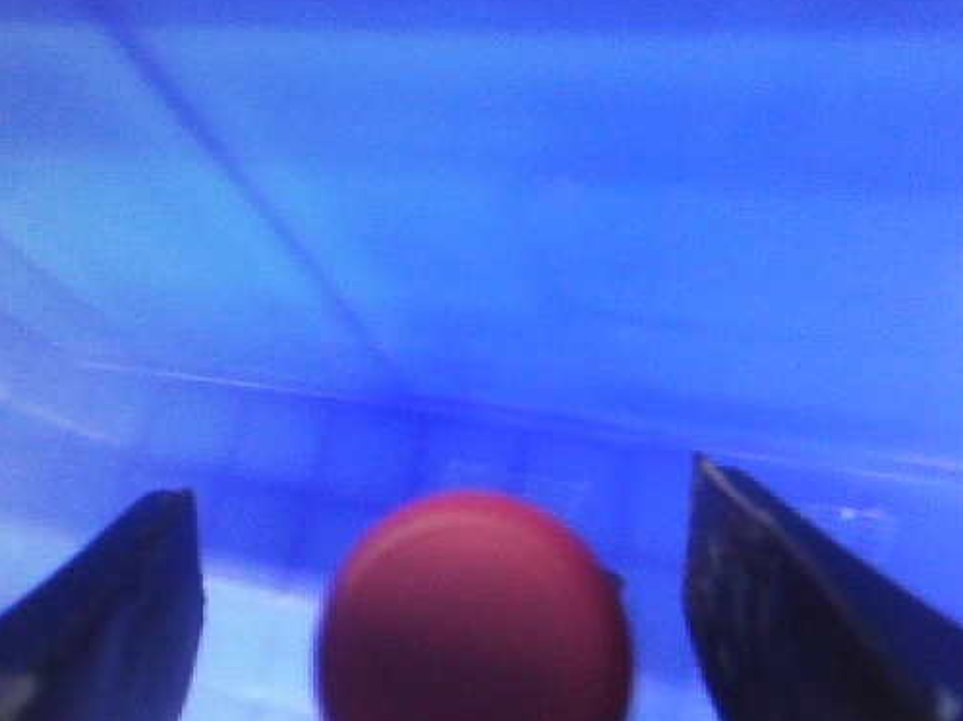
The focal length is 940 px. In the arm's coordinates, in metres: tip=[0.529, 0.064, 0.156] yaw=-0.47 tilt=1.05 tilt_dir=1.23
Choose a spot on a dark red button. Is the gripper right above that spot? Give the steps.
Dark red button: pixel (472, 636)
Where the gripper would land: (442, 548)
Gap right in the image ≈ 0.004 m
Gap up in the image ≈ -0.012 m
Image right, in the arm's axes = (cos(yaw), sin(yaw)) = (cos(-0.47), sin(-0.47)) = (0.892, -0.453)
Image up, in the arm's axes = (-sin(yaw), cos(yaw)) = (0.453, 0.892)
Move = gap right × image right + gap up × image up = 0.004 × (0.892, -0.453) + (-0.012) × (0.453, 0.892) = (-0.002, -0.013) m
New position = tip + move = (0.529, 0.064) + (-0.002, -0.013) = (0.527, 0.051) m
Length of the move = √((-0.002)² + (-0.013)²) = 0.013 m
Lined up (within 0.02 m)? 0.013 < 0.02, so yes
